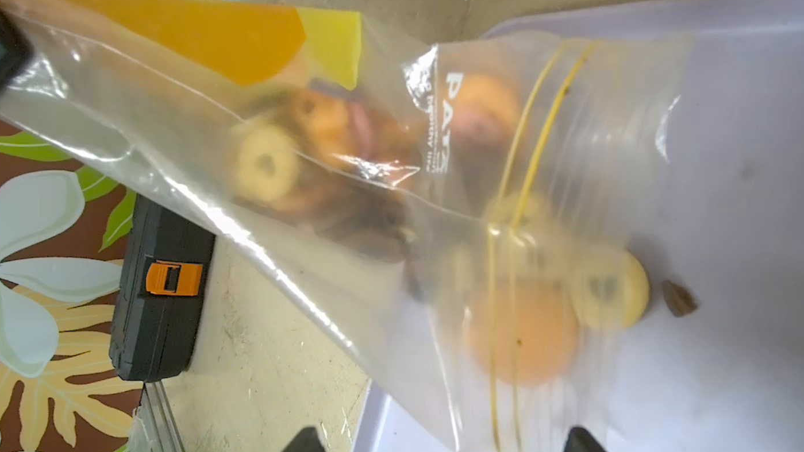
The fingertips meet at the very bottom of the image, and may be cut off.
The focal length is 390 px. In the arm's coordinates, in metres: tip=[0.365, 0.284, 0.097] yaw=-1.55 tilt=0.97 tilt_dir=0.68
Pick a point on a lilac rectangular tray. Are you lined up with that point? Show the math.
Lilac rectangular tray: at (787, 124)
Spot straight below the gripper: (581, 407)
Gap right in the image ≈ 0.077 m
Gap up in the image ≈ 0.087 m
Image right, in the arm's axes = (cos(yaw), sin(yaw)) = (cos(-1.55), sin(-1.55)) = (0.021, -1.000)
Image up, in the arm's axes = (-sin(yaw), cos(yaw)) = (1.000, 0.021)
Move = gap right · image right + gap up · image up = 0.077 · (0.021, -1.000) + 0.087 · (1.000, 0.021) = (0.089, -0.075) m
New position = tip + move = (0.365, 0.284) + (0.089, -0.075) = (0.454, 0.209) m
Distance to move = √(0.089² + (-0.075)²) = 0.116 m
Lined up (within 0.02 m)? 0.116 ≥ 0.02, so no
